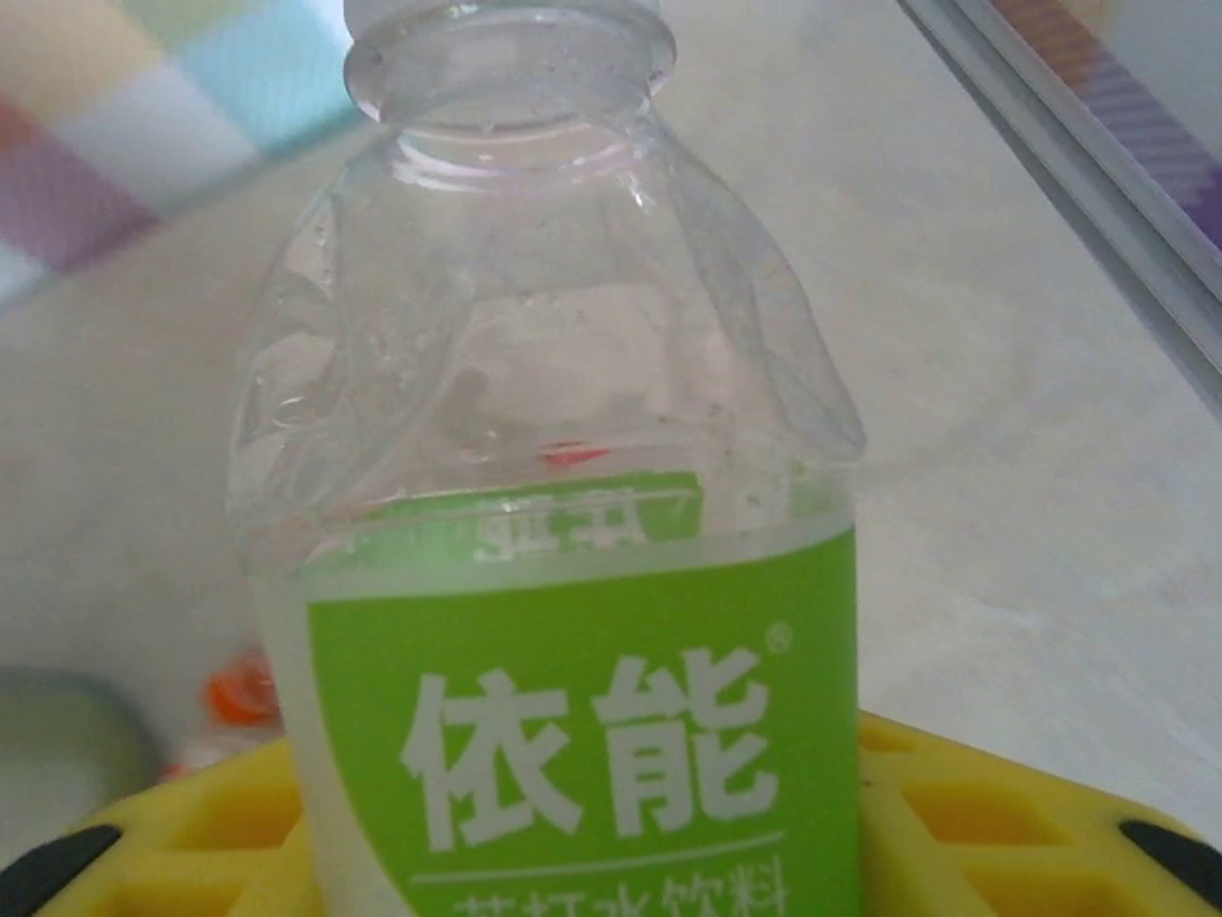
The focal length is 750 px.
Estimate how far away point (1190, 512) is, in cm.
28.1
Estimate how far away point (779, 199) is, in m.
0.376
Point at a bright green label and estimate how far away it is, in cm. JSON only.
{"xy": [625, 746], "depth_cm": 5.3}
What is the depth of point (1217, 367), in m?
0.314
